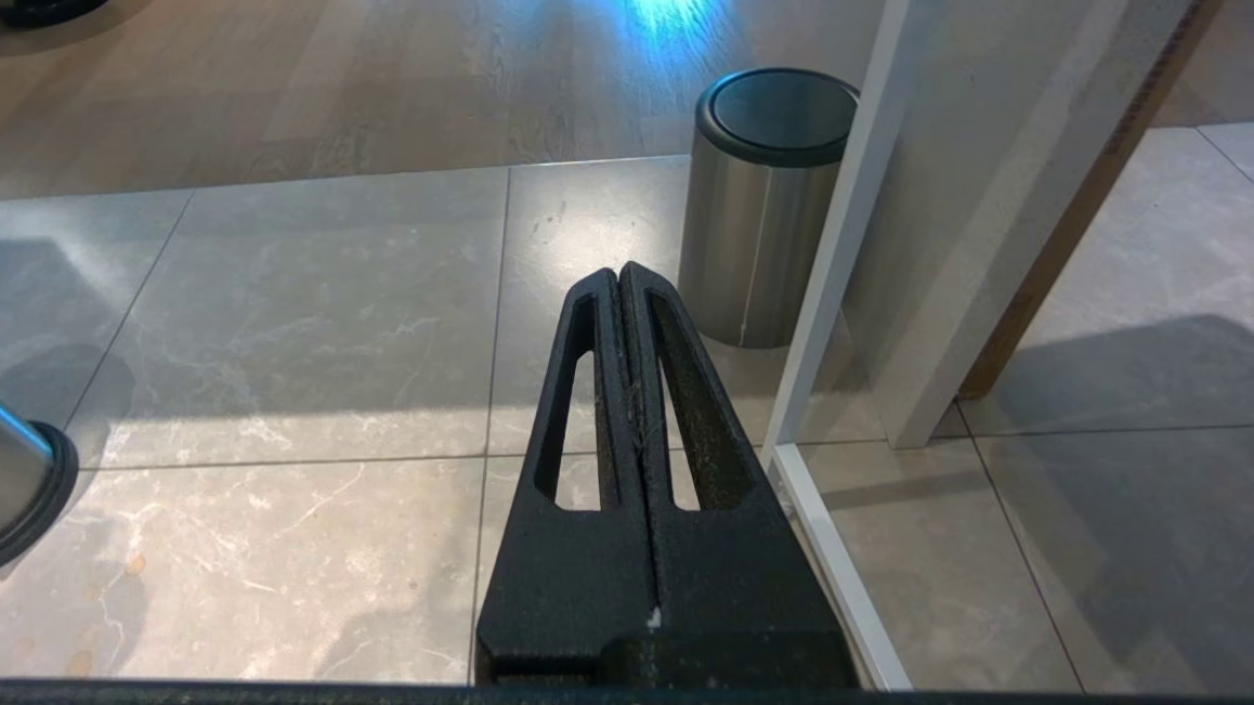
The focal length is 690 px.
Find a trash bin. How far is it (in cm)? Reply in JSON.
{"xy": [774, 113], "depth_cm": 79.1}
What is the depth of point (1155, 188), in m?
1.095
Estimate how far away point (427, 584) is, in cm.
76.3
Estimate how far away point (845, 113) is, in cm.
77.0
